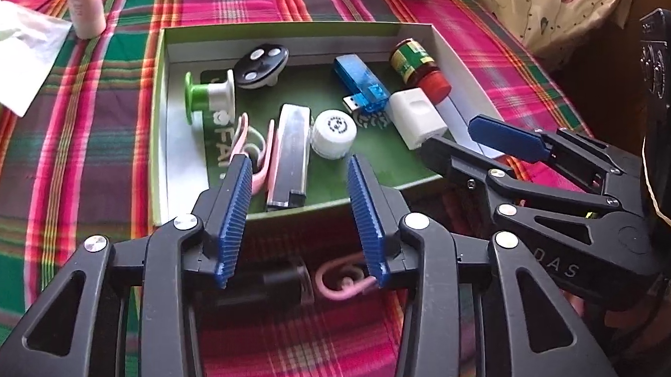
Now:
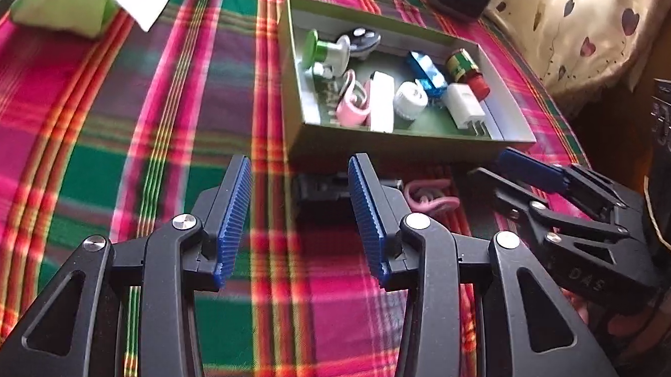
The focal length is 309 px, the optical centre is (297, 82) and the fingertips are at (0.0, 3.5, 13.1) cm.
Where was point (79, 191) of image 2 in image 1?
out of view
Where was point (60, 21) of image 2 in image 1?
out of view
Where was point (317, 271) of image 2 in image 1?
[217, 373]
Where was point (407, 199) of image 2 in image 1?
[320, 290]
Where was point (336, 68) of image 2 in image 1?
[229, 112]
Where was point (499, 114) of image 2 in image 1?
[467, 109]
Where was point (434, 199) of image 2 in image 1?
[359, 281]
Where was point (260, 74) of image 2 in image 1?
[141, 139]
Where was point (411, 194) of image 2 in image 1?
[327, 277]
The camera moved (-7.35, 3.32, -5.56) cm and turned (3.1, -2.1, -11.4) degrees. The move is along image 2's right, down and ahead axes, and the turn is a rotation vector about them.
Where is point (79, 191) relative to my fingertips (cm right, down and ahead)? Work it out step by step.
Match in image 1: out of view, so can't triangulate
Estimated depth ≈ 13.4 cm
Right of the camera ≈ -12.3 cm
Down from the camera ≈ 6.1 cm
Offset = (right, down, depth) − fingertips = (-12.3, 6.1, 13.4) − (0.0, 3.5, 13.1) = (-12.3, 2.6, 0.3) cm
Is that point where the fingertips would close? no
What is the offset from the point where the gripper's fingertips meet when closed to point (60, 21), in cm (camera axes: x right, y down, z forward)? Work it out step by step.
Match in image 1: out of view, so can't triangulate
Estimated depth ≈ 19.1 cm
Right of the camera ≈ -19.0 cm
Down from the camera ≈ -5.0 cm
Offset = (right, down, depth) − fingertips = (-19.0, -5.0, 19.1) − (0.0, 3.5, 13.1) = (-19.0, -8.5, 6.0) cm
Is that point where the fingertips would close? no
